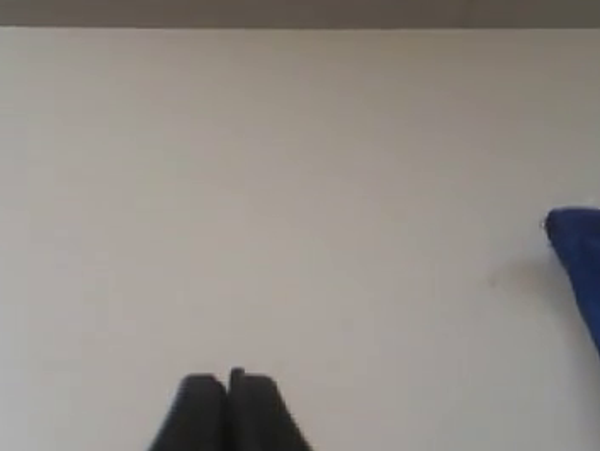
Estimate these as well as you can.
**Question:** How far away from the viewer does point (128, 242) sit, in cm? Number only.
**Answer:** 46.3

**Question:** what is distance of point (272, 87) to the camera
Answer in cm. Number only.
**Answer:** 64.4

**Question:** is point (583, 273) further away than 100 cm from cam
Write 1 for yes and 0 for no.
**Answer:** 0

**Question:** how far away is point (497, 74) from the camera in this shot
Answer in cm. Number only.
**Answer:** 68.0

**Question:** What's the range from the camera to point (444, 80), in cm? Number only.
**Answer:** 66.4

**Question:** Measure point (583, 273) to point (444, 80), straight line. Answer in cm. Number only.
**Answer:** 26.1

